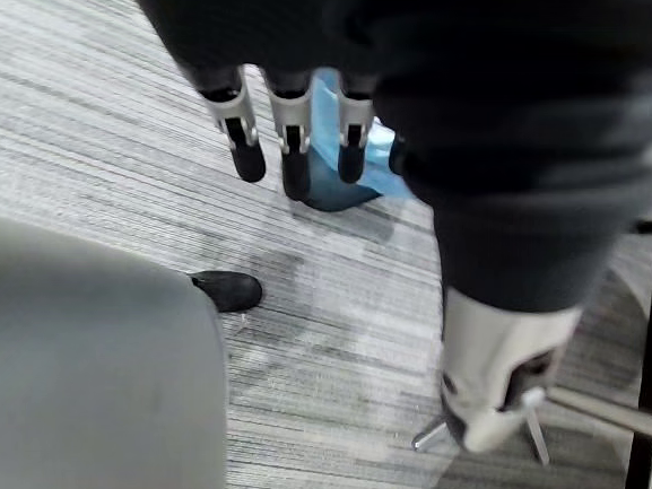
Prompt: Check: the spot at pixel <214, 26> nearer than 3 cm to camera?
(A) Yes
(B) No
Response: B

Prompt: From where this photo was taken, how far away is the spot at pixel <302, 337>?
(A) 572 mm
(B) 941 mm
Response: A

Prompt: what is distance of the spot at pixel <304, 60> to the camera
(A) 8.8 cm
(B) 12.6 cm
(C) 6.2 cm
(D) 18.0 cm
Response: C

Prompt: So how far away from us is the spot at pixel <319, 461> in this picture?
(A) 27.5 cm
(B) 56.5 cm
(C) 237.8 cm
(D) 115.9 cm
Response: B

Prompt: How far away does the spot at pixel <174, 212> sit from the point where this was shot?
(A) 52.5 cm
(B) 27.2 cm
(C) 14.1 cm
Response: A

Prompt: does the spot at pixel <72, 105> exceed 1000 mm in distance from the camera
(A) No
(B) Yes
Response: A

